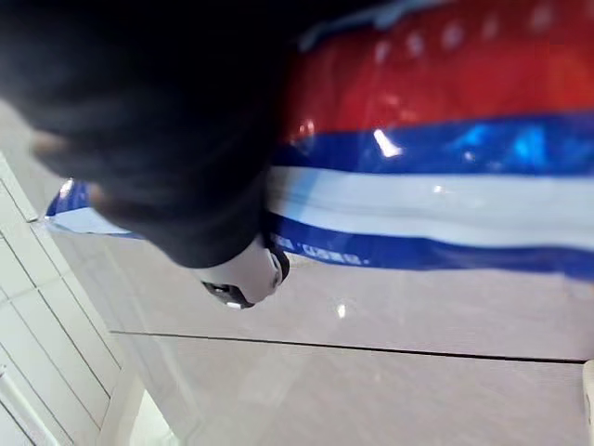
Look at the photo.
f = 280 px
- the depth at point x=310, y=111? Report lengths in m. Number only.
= 0.061
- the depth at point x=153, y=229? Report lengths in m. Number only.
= 0.067
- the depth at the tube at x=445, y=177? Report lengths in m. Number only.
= 0.053
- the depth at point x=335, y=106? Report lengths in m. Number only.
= 0.059
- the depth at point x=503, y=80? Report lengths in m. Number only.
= 0.046
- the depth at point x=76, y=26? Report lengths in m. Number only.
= 0.036
